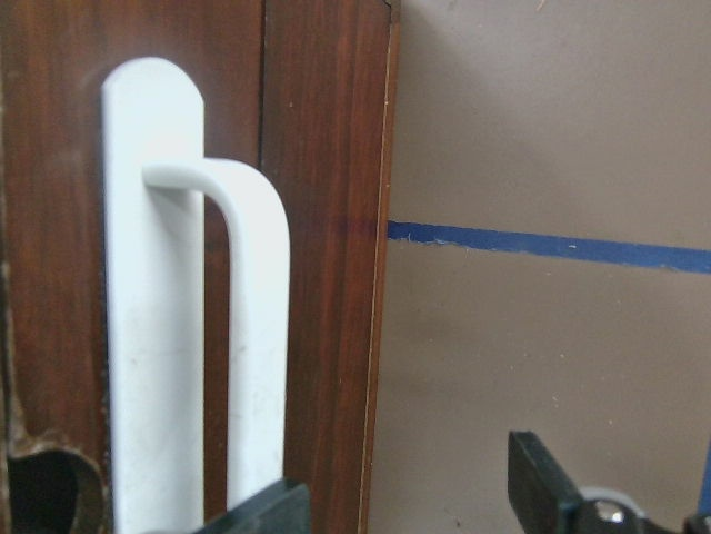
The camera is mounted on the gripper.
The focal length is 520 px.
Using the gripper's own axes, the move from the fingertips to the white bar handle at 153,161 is 56 millimeters left, 86 millimeters up and 40 millimeters back.
